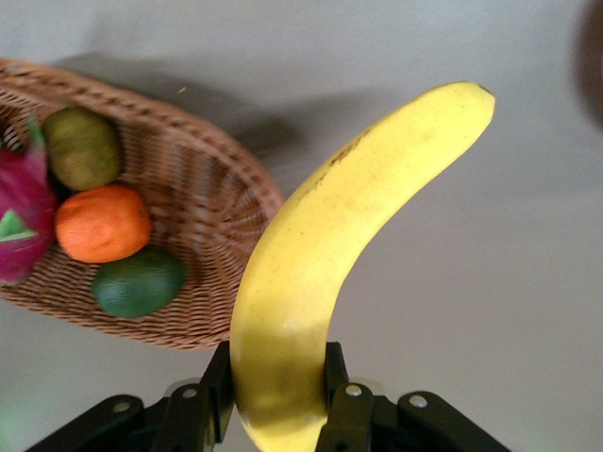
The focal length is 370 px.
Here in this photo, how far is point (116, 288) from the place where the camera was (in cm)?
34.5

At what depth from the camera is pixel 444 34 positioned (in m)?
0.293

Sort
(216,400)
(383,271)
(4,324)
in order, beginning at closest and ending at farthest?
(216,400) → (383,271) → (4,324)

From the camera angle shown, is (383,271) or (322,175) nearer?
(322,175)

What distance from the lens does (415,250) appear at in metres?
0.385

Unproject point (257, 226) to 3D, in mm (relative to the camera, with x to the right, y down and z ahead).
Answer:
(-41, 1, 343)

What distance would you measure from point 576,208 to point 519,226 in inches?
2.12

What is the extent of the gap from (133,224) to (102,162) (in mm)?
59

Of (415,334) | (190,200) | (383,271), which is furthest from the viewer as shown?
(415,334)

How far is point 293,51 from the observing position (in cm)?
30.6

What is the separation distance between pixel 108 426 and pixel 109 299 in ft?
0.912

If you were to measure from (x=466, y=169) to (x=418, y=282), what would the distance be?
13.4cm

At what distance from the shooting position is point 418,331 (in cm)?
43.5

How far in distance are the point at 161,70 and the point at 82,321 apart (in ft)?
0.881

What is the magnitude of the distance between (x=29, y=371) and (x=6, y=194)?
344 millimetres

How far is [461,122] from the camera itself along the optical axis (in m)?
0.132

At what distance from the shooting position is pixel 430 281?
40.2cm

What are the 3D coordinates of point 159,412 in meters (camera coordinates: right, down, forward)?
(-0.045, 0.059, 0.114)

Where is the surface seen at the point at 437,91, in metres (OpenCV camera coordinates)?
(0.051, -0.051, 0.136)

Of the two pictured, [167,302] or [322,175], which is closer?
[322,175]

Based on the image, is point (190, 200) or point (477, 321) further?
point (477, 321)

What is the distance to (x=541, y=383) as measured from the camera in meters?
0.464

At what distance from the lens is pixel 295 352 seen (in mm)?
125
